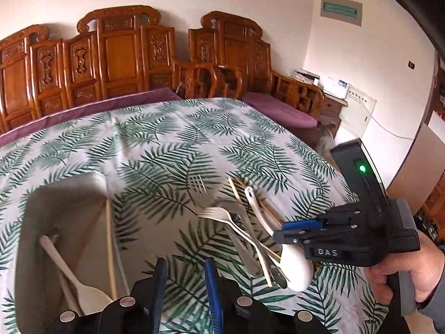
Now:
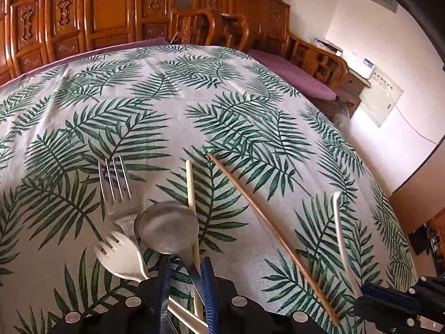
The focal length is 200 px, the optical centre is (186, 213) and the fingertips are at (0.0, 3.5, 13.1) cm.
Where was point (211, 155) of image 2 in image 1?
[241, 175]
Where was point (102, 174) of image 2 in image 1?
[186, 186]
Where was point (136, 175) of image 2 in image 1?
[206, 186]
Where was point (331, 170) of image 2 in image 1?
[310, 177]
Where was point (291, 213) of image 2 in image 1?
[289, 200]
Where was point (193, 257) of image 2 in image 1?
[245, 219]
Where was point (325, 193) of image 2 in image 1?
[307, 189]
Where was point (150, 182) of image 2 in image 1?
[215, 189]
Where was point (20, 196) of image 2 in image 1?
[129, 197]
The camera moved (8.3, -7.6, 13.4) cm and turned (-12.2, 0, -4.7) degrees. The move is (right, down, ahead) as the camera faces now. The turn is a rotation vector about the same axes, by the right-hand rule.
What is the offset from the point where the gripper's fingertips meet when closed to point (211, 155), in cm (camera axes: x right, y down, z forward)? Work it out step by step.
Same point in image 1: (241, 175)
Lens distortion: too large to triangulate
Depth ≈ 19.0 cm
Right of the camera ≈ 2.5 cm
Down from the camera ≈ -5.8 cm
From the fingertips = (right, down, depth) - fingertips = (2.5, -5.8, 19.0) - (0.0, 3.5, 13.1) = (2.5, -9.3, 5.9) cm
Between the fingers? no
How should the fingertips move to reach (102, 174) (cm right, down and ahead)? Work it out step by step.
Same point in image 1: (186, 186)
Lens distortion: too large to triangulate
Depth ≈ 17.0 cm
Right of the camera ≈ -7.7 cm
Down from the camera ≈ -3.6 cm
From the fingertips = (right, down, depth) - fingertips = (-7.7, -3.6, 17.0) - (0.0, 3.5, 13.1) = (-7.7, -7.1, 3.9) cm
Between the fingers? no
